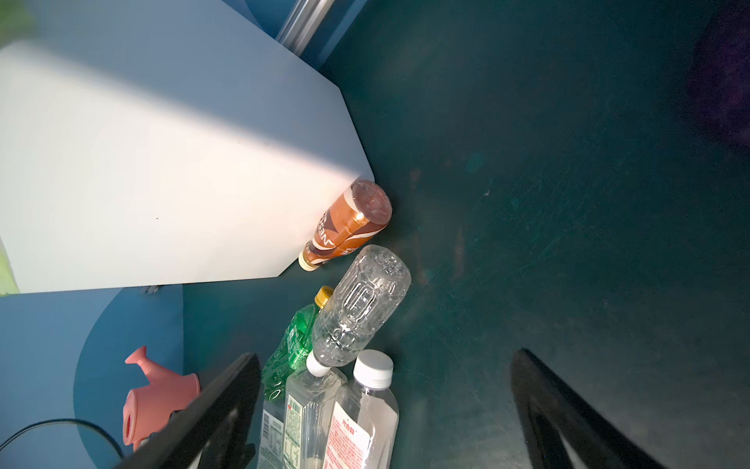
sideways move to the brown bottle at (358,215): Left: 16 millimeters.
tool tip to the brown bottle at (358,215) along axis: 183 millimeters.
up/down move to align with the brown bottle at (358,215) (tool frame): Down: 35 millimeters.
